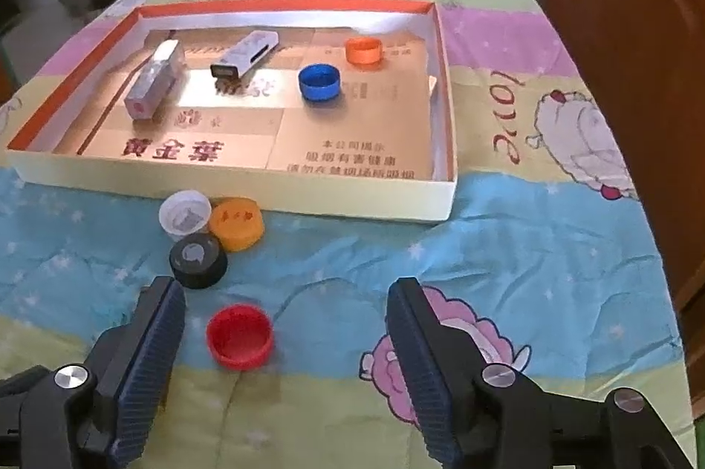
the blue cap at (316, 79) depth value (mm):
333
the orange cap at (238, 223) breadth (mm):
28
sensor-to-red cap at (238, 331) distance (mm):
204
